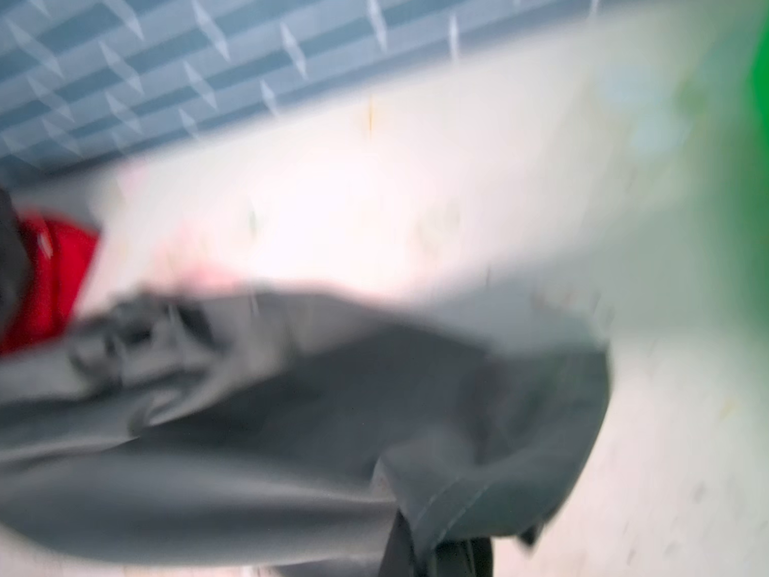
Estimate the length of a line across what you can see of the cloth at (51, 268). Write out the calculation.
Real span ≈ 13.2 cm
Endpoints: (38, 342), (60, 219)
Span in pixels = √((60 - 38)² + (342 - 219)²) = 125 px
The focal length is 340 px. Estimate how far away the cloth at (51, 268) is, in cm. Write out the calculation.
Depth = focal length · real span / span in pixels = 340 · 13.2 / 125 = 35.9 cm
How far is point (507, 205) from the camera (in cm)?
25.9
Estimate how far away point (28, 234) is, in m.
0.375
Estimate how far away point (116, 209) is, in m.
0.426
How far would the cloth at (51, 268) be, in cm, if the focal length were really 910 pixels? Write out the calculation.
Depth = focal length · real span / span in pixels = 910 · 13.2 / 125 = 96.1 cm
